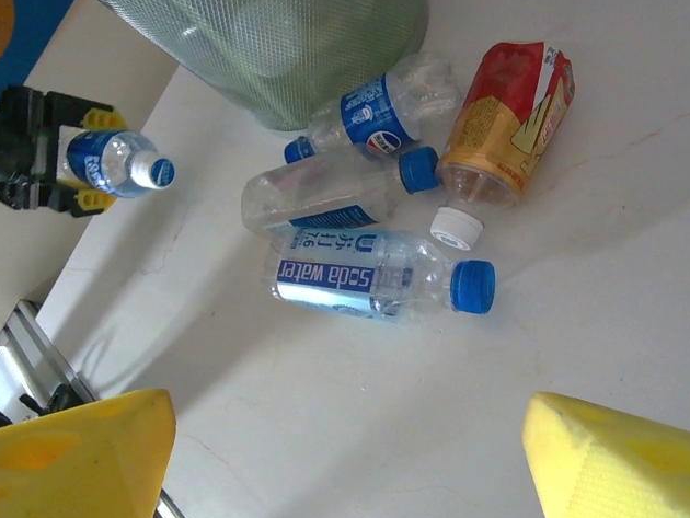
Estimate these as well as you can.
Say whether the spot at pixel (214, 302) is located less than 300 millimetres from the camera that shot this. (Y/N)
N.
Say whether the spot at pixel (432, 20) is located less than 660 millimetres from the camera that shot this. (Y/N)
Y.
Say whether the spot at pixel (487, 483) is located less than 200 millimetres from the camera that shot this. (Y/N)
N.
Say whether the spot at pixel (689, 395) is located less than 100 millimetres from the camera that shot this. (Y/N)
N.
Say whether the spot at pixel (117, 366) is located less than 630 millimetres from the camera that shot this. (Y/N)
Y.
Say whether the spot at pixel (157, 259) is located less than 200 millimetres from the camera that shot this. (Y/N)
N.
